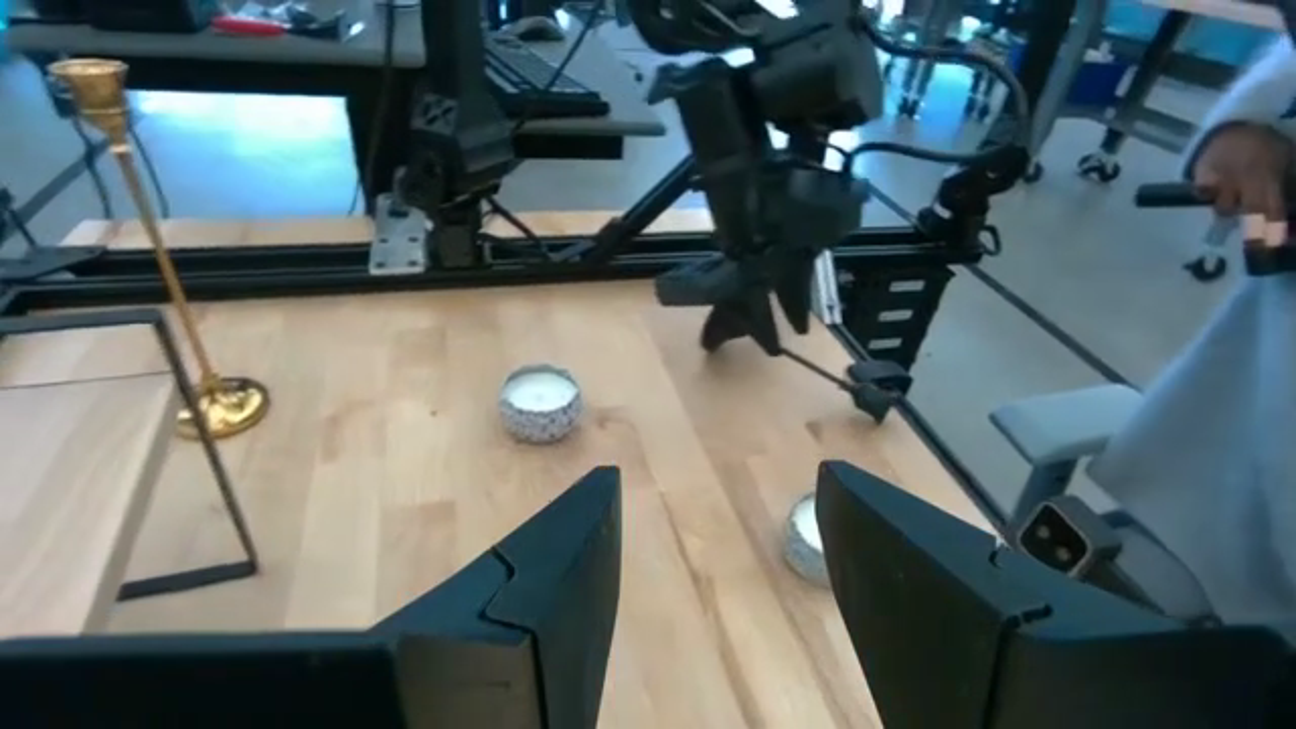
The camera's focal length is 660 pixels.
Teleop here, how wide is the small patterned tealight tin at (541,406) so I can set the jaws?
2.4 inches
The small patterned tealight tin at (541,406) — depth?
19.1 inches
